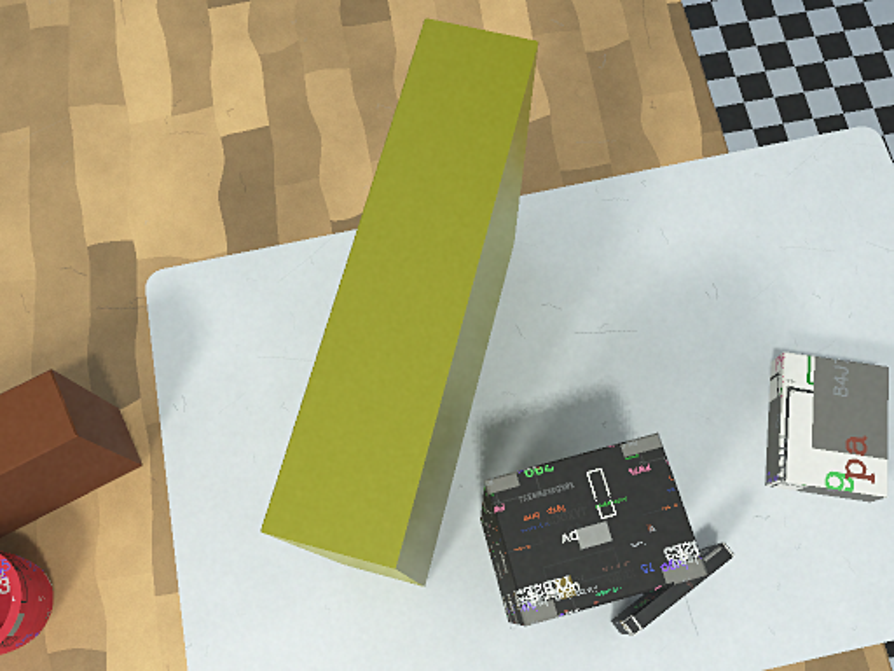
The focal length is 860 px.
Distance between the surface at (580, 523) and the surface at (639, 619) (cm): 10.5
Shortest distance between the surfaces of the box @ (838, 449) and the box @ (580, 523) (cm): 7.7
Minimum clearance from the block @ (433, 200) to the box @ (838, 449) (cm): 14.3
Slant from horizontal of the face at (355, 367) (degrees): 0
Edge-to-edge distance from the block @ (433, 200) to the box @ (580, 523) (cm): 1.8
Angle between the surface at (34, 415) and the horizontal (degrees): 0
